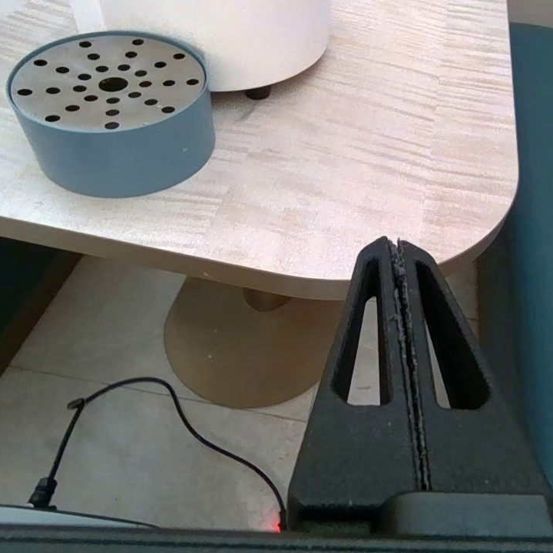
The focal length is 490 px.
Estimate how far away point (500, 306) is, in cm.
79.0
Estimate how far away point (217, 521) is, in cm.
84.1
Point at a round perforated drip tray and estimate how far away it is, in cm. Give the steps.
Position in the image: (104, 83)
Endpoints: (11, 83), (205, 83)
Apparent span = 205 - 11 = 194 px
Real span ≈ 11.8 cm
Distance = focal length * real span / apparent span = 490 * 11.8 / 194 = 29.8 cm
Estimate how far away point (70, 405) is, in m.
0.934
